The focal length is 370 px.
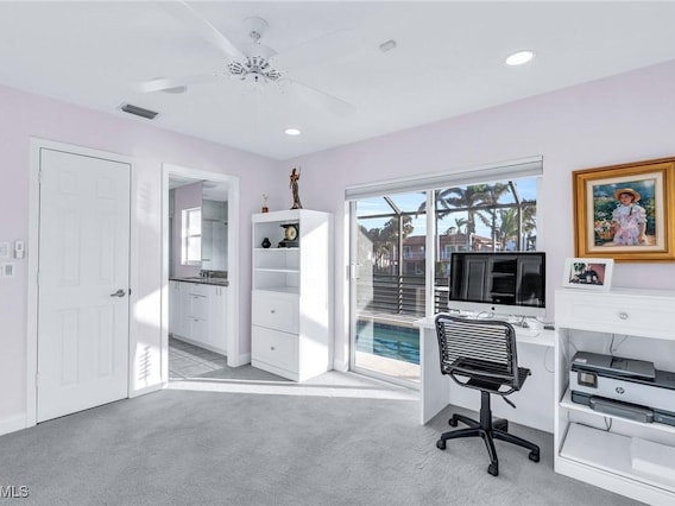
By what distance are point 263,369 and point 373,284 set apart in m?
1.49

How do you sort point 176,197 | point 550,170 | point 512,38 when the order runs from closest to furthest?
point 512,38 < point 550,170 < point 176,197

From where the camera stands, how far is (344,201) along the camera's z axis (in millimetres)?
3924

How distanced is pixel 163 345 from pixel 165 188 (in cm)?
146

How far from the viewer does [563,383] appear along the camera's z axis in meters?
2.38

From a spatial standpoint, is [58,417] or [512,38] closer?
[512,38]

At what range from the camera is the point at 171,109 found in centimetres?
294

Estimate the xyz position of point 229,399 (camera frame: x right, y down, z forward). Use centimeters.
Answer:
(-92, 126, 314)

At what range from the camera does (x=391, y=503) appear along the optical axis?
190 cm

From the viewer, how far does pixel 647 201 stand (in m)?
2.32

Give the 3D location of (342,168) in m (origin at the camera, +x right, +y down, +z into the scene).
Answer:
(0.05, -0.90, 3.93)

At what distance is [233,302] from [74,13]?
9.36ft

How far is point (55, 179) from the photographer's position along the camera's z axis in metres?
2.73

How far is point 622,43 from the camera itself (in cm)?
209

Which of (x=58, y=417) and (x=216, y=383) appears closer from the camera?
(x=58, y=417)

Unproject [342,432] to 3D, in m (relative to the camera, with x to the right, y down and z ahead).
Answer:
(0.03, 1.27, 2.60)

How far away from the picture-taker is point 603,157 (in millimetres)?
2483

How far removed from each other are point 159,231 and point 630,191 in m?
3.62

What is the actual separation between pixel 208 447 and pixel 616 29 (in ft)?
11.0

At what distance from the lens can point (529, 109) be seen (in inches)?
109

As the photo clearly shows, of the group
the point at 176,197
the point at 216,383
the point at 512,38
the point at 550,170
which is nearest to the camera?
the point at 512,38

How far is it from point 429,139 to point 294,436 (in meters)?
2.64

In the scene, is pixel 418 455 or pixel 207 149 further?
pixel 207 149
